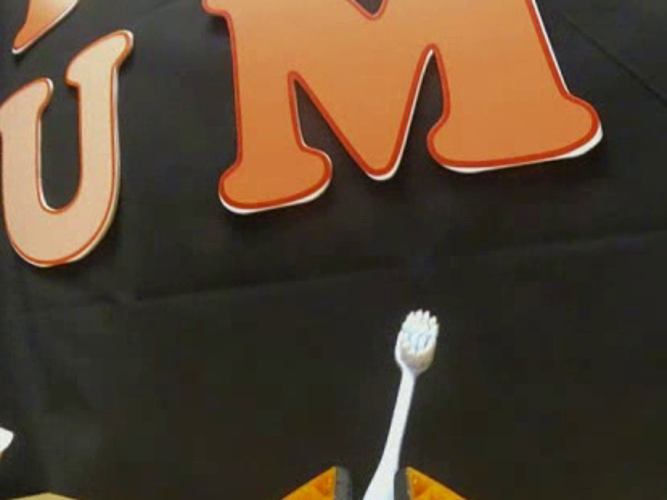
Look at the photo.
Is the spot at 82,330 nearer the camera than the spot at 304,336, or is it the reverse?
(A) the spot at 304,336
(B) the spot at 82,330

A

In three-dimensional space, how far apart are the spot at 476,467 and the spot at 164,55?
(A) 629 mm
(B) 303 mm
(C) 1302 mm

A

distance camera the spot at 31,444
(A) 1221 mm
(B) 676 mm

B

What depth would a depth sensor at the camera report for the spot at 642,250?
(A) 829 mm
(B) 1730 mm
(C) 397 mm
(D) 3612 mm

C

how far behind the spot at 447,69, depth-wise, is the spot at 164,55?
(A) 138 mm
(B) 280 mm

A

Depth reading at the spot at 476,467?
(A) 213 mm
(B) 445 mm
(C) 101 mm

B

